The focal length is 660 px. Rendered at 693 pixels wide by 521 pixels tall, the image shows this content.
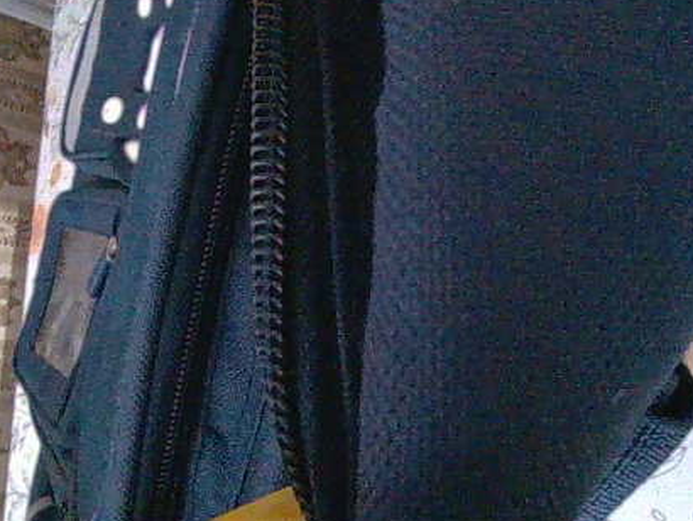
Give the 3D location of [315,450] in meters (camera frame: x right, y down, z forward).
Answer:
(-0.004, 0.022, 0.076)

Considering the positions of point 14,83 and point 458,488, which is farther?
point 14,83

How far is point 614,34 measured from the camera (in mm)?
64

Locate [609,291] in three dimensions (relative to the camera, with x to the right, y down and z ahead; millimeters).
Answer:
(24, 3, 60)

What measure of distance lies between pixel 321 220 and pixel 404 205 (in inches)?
1.00

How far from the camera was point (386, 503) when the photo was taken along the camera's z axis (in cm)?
5.7

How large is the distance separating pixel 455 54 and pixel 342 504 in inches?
1.95

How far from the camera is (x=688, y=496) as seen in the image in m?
0.19

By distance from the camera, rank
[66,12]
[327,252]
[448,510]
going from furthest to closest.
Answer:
[66,12]
[327,252]
[448,510]

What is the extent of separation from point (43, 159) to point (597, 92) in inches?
25.03

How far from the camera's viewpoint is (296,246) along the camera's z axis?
0.276ft

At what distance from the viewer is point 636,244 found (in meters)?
0.06

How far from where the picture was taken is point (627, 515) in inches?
7.88

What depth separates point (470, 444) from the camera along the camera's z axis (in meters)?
0.06

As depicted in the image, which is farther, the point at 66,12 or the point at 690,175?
the point at 66,12

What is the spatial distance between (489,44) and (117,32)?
13.45 inches

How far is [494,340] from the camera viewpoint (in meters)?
0.06

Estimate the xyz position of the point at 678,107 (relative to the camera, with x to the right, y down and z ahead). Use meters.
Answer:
(0.032, -0.015, 0.062)

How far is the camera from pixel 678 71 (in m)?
0.06

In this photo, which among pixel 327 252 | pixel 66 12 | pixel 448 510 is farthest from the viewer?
pixel 66 12

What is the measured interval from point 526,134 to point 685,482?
0.564ft

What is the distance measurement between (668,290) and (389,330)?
0.03 m

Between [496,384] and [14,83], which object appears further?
[14,83]
